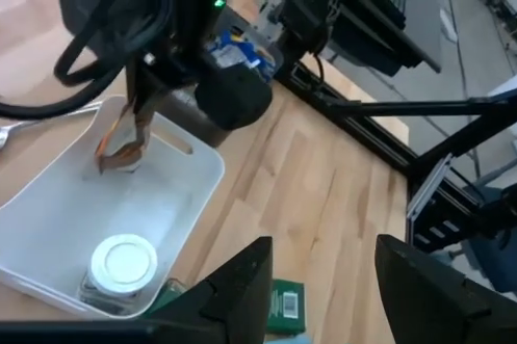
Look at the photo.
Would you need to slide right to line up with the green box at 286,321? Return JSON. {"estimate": false}
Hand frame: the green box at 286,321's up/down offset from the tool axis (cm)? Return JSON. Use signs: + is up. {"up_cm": -21.6}
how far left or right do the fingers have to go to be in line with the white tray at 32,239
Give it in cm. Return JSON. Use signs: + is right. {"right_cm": -25.4}
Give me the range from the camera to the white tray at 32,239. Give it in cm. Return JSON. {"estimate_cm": 30.9}
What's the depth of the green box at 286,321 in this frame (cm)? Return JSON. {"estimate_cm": 38.3}
